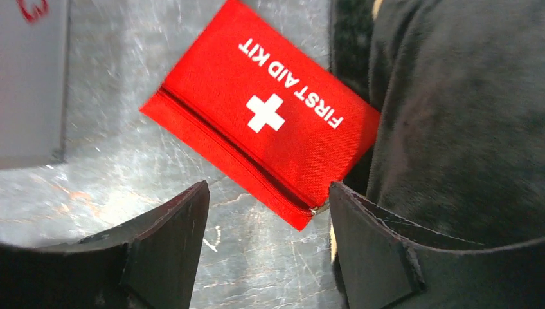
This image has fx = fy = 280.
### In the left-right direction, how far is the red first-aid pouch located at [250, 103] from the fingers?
left by 0.6 inches

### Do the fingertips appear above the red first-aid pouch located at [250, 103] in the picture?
no

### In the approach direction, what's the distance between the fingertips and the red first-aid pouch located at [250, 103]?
4.4 inches

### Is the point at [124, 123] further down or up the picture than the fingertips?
up

